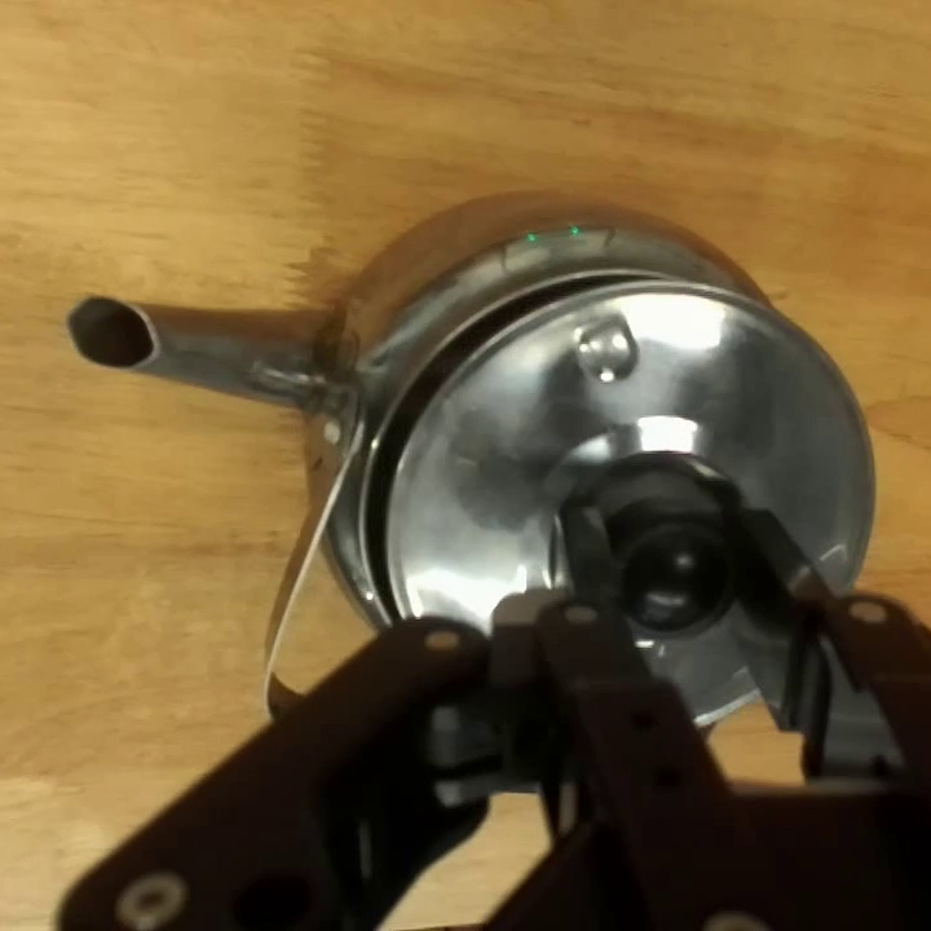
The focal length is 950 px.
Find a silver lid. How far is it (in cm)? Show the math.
Pixel: (653, 366)
Opposite edges: (394, 474), (863, 421)
Size in the image = √((863 - 394)² + (474 - 421)²) = 472 px
True size ≈ 8.9 cm
Distance = focal length × true size / size in the image = 950 × 8.9 / 472 = 17.9 cm
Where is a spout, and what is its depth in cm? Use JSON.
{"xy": [239, 353], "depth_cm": 22.3}
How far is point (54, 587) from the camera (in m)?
0.25
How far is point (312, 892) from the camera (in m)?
0.08
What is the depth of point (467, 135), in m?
0.23
